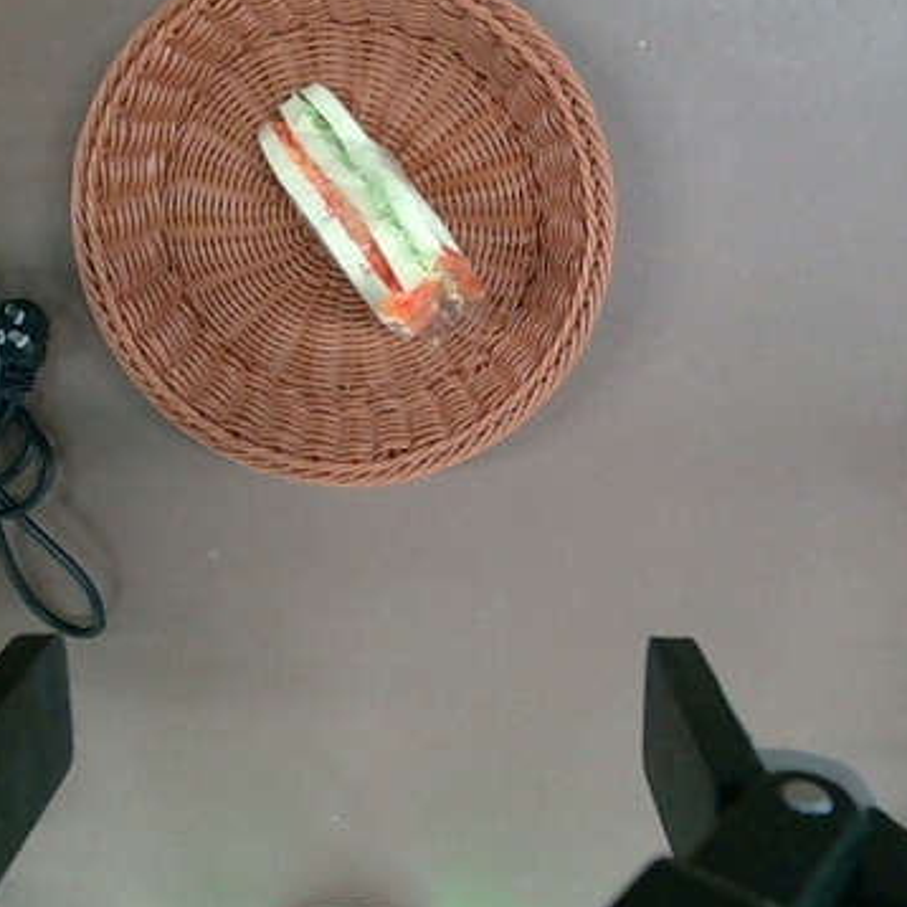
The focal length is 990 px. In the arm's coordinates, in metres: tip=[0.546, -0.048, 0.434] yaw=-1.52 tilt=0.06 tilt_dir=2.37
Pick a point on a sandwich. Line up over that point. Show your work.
Sandwich: pixel (371, 211)
Where the gripper would land: (438, 304)
Gap right in the picture ≈ -0.033 m
Gap up in the picture ≈ 0.046 m
Picture right, in the arm's axes = (cos(yaw), sin(yaw)) = (cos(-1.52), sin(-1.52)) = (0.051, -0.999)
Picture up, in the arm's axes = (-sin(yaw), cos(yaw)) = (0.999, 0.051)
Move = gap right × picture right + gap up × picture up = -0.033 × (0.051, -0.999) + 0.046 × (0.999, 0.051) = (0.044, 0.035) m
Goal = tip + move = (0.546, -0.048) + (0.044, 0.035) = (0.590, -0.013) m
Distance to move = √(0.044² + 0.035²) = 0.056 m
Already lined up (within 0.02 m)? 0.056 ≥ 0.02, so no
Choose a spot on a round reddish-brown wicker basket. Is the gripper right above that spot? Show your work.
Round reddish-brown wicker basket: pixel (178, 328)
Where the gripper would land: (438, 304)
Gap right in the picture ≈ -0.155 m
Gap up in the picture ≈ -0.026 m
Picture right, in the arm's axes = (cos(yaw), sin(yaw)) = (cos(-1.52), sin(-1.52)) = (0.051, -0.999)
Picture up, in the arm's axes = (-sin(yaw), cos(yaw)) = (0.999, 0.051)
Move = gap right × picture right + gap up × picture up = -0.155 × (0.051, -0.999) + (-0.026) × (0.999, 0.051) = (-0.034, 0.154) m
Goal = tip + move = (0.546, -0.048) + (-0.034, 0.154) = (0.512, 0.106) m
Distance to move = √((-0.034)² + 0.154²) = 0.158 m
Lined up (within 0.02 m)? 0.158 ≥ 0.02, so no
